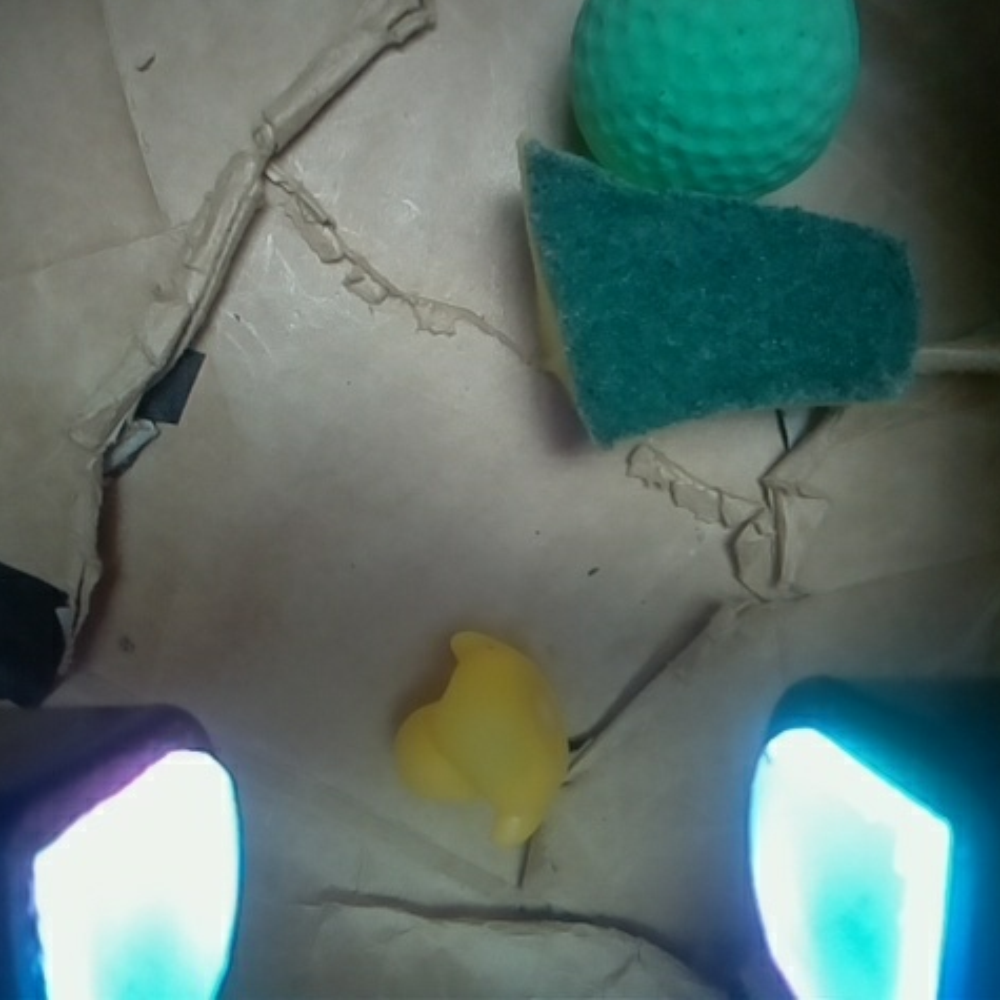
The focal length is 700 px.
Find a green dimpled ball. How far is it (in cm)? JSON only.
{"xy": [716, 85], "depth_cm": 8.2}
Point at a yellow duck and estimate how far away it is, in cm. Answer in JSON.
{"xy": [485, 742], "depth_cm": 11.2}
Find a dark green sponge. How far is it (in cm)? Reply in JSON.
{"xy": [725, 318], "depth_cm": 9.5}
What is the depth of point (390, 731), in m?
0.133
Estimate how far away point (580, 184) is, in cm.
9.1
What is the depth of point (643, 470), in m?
0.127
